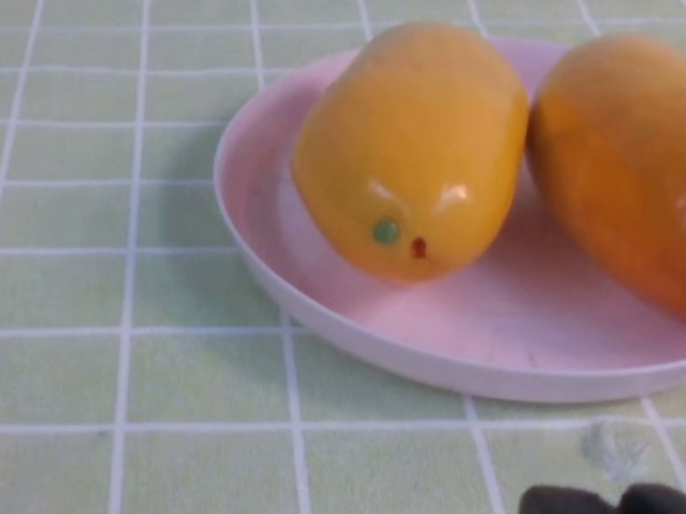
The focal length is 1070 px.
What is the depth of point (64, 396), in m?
0.304
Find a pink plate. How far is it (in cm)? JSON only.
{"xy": [529, 325], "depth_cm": 32.0}
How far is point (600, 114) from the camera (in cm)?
31.6
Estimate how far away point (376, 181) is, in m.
0.290
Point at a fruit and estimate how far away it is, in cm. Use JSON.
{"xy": [406, 156], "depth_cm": 29.1}
